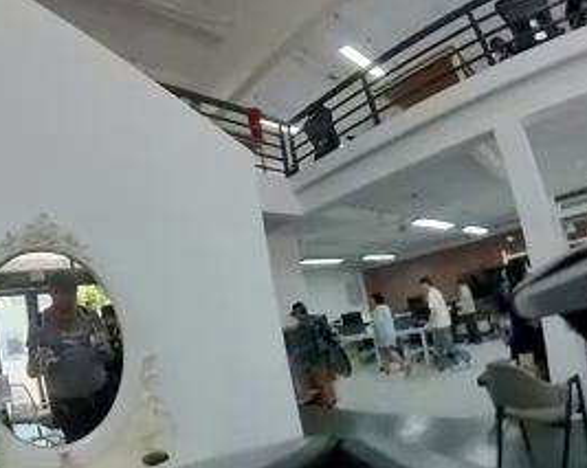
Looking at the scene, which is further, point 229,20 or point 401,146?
point 229,20

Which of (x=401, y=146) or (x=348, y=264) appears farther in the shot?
(x=348, y=264)

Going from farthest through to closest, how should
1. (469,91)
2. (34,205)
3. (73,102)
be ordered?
(469,91), (73,102), (34,205)

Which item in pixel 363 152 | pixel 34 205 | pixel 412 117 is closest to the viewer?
pixel 34 205

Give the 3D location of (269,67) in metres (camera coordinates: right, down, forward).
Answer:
(-0.423, -2.736, 5.231)

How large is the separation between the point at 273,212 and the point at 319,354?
2.236m

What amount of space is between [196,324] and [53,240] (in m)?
0.580

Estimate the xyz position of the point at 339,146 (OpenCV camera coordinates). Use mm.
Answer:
(577, -1134, 4185)

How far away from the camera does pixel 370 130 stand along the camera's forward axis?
12.033 feet

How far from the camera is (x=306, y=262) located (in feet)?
18.080

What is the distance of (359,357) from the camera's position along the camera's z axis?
5456mm

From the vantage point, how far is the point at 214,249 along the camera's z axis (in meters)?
1.397

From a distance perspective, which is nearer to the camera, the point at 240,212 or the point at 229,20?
the point at 240,212

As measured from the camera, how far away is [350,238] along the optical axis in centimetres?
565.8

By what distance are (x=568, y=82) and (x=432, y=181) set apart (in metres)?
2.245

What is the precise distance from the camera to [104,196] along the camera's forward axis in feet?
3.666

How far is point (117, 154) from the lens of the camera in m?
1.201

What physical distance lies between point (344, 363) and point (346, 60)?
5131mm

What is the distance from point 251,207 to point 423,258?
198.82 inches

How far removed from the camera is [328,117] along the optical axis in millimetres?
4343

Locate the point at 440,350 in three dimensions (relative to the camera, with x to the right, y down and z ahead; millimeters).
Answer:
(2526, 1985, 5113)

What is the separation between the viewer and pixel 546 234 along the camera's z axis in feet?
7.159

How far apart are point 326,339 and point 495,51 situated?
4289 millimetres
